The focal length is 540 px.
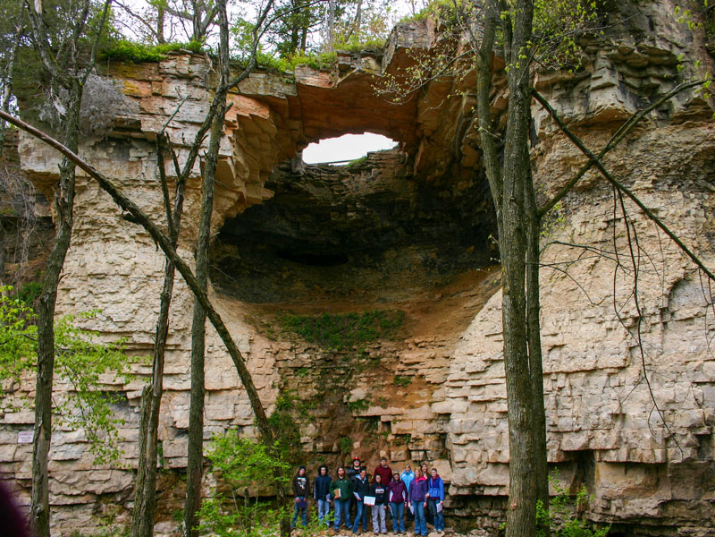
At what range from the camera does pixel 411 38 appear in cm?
1287

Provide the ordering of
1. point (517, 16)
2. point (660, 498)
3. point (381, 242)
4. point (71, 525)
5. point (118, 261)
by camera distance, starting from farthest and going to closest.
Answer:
point (381, 242) → point (118, 261) → point (71, 525) → point (660, 498) → point (517, 16)

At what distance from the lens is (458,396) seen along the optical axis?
39.2 ft

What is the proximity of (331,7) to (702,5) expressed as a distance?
12.2 meters

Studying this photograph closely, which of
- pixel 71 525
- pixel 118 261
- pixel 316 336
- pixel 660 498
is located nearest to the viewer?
pixel 660 498

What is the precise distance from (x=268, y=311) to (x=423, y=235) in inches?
233

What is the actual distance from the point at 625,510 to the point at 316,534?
5916 mm

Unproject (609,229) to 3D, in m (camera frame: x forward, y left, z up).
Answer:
(10.97, -5.21, 0.80)

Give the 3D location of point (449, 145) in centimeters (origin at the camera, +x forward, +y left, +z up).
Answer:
(1562, -268, 359)

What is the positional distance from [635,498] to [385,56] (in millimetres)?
10999

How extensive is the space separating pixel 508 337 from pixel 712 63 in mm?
9544

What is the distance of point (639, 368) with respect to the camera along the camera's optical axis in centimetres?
952

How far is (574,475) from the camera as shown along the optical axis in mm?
9995

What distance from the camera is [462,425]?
11.4 metres

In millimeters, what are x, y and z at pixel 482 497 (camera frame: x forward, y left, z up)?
(10904, -2547, -4661)

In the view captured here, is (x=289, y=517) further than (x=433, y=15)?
No

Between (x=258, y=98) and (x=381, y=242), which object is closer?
(x=258, y=98)

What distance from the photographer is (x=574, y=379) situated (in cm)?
1021

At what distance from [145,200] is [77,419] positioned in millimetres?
5108

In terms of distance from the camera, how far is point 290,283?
1799 cm

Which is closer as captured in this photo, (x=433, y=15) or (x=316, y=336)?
(x=433, y=15)

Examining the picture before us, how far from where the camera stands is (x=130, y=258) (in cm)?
1267

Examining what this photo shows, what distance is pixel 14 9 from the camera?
11934mm
